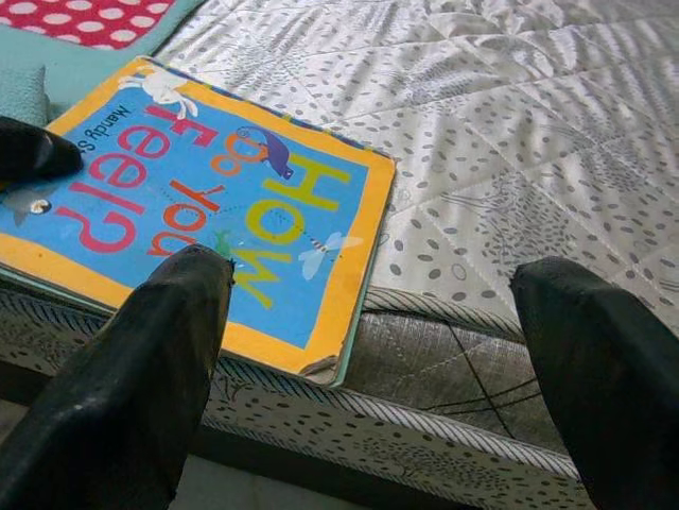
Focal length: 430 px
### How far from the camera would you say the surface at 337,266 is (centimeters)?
around 23 centimeters

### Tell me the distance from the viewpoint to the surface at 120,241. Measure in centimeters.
around 20 centimeters

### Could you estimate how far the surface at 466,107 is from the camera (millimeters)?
around 363 millimeters

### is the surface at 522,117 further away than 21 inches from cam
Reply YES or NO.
NO

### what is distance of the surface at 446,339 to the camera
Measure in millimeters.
around 225 millimeters

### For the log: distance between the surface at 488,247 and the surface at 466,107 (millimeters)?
around 156 millimeters

